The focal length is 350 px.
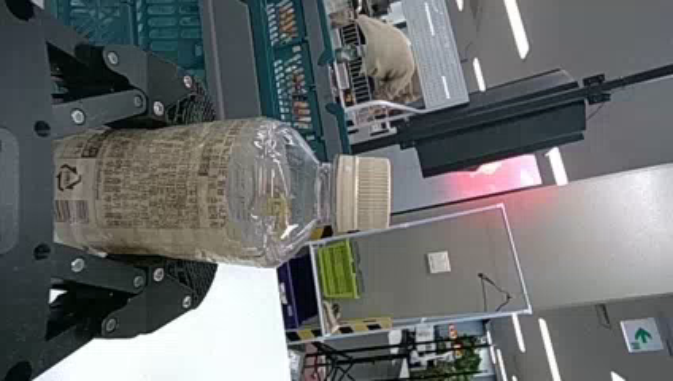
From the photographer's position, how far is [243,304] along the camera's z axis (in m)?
0.647

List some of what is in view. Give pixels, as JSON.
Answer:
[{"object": "bottle", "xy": [159, 183]}]

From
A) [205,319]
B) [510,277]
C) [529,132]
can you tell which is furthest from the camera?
[510,277]

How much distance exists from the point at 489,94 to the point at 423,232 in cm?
97.3

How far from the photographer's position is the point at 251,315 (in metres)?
0.666

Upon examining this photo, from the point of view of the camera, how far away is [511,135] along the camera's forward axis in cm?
151.2

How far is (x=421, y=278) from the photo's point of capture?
85.47 inches

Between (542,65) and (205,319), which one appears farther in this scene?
(542,65)

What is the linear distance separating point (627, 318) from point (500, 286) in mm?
1474

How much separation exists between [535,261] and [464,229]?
438mm

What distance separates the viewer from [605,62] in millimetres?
2660

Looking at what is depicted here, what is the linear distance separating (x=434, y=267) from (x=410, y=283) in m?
0.181

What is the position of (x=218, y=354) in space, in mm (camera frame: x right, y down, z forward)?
(-199, 267, 552)

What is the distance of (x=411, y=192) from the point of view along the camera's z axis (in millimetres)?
2310

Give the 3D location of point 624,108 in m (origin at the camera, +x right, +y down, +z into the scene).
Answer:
(2.101, -0.597, 2.536)

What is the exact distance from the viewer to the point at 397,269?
7.283ft

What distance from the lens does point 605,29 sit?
8.627 ft

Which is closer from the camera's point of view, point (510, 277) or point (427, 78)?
point (427, 78)
